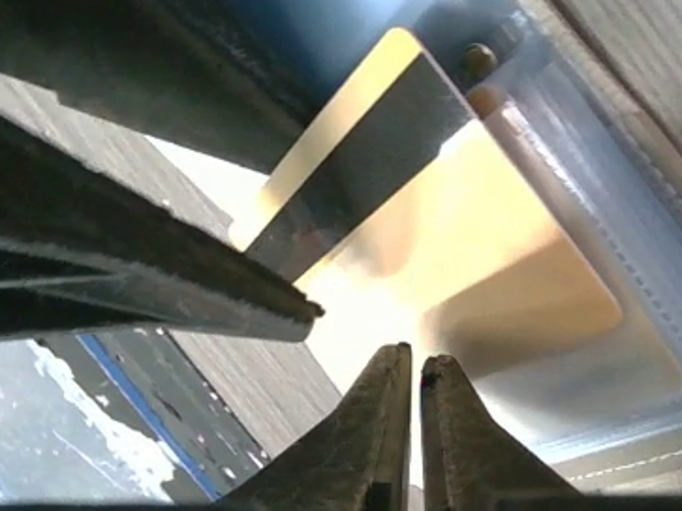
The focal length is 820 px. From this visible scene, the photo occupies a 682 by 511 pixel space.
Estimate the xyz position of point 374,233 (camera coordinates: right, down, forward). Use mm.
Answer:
(6, -4, 144)

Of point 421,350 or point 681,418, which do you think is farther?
point 421,350

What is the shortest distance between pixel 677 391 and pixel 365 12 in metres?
0.078

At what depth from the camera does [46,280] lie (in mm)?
128

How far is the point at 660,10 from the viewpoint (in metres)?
0.106

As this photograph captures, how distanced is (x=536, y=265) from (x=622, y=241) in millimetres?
14

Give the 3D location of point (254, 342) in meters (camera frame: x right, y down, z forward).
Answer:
(-0.024, 0.025, 0.240)

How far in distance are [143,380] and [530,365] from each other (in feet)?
0.707

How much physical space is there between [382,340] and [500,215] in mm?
47

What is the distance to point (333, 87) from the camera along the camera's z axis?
0.467ft

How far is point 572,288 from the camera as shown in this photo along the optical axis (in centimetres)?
12.1

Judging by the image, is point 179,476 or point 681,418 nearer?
point 681,418

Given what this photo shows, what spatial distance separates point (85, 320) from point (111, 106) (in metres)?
0.041

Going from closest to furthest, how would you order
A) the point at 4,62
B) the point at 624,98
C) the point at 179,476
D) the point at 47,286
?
the point at 624,98, the point at 47,286, the point at 4,62, the point at 179,476

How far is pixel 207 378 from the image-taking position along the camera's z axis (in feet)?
0.910

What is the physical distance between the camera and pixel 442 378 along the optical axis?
12.5 cm

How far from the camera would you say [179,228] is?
0.124 m

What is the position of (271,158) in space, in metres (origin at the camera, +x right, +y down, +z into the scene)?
(-0.012, -0.018, 0.154)

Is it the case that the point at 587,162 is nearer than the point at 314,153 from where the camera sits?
Yes

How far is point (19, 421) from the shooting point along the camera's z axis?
18.90 inches

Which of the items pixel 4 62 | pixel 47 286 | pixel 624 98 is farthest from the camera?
pixel 4 62

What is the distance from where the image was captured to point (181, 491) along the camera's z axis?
1.154 ft
